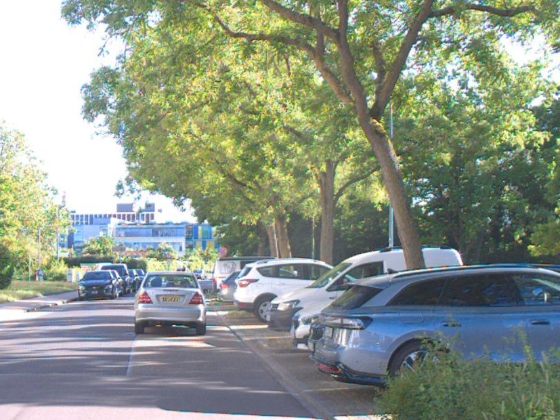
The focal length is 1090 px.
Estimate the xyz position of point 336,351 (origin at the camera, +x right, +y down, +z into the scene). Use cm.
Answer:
(70, 168, 1374)

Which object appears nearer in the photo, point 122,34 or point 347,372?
point 347,372

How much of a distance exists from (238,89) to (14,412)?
834 inches

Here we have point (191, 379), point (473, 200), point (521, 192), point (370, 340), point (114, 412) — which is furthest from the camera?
point (521, 192)

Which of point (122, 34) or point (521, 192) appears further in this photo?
point (521, 192)

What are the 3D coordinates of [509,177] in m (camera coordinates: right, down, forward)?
(14.51, -1.94, 72.21)

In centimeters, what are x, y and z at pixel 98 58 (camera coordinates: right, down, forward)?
(-417, -332, 2503)

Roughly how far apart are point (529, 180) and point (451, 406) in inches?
2797

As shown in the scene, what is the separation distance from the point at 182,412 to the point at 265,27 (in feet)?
43.1

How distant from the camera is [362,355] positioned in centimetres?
1329

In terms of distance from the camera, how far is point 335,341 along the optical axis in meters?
13.9

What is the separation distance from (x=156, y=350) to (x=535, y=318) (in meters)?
10.1

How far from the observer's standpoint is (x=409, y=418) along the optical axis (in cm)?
926

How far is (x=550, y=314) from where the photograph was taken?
1356 centimetres

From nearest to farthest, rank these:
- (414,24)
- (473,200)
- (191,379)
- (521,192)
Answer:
(191,379) → (414,24) → (473,200) → (521,192)

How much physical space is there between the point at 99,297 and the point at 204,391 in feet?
132

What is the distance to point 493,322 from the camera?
13.4 metres

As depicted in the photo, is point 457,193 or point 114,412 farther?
point 457,193

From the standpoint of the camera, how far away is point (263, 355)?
2095cm

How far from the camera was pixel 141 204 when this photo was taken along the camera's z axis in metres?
55.9

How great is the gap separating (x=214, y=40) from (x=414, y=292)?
12735mm

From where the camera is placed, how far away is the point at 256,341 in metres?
24.8

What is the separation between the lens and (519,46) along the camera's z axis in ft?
85.8
